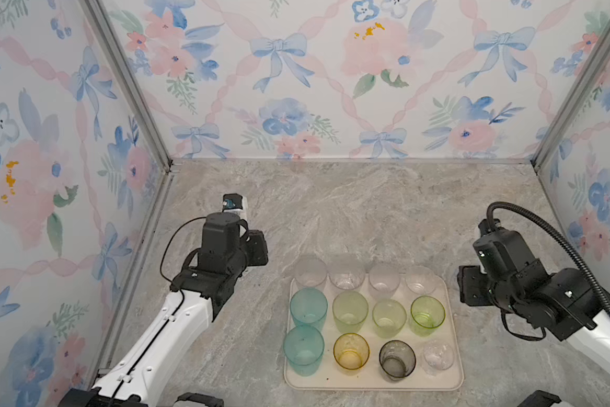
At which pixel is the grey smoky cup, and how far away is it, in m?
(397, 360), 0.848 m
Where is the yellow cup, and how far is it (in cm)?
(351, 352), 85.4 cm
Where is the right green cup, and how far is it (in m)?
(427, 312), 0.903 m
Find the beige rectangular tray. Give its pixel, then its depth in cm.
(360, 340), 81.0 cm
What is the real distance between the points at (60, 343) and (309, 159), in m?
0.812
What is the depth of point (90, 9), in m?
0.874
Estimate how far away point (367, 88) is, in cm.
109.6
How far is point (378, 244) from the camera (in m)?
1.053
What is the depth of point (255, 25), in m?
0.956
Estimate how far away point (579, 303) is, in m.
0.485
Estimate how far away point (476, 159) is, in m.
1.290
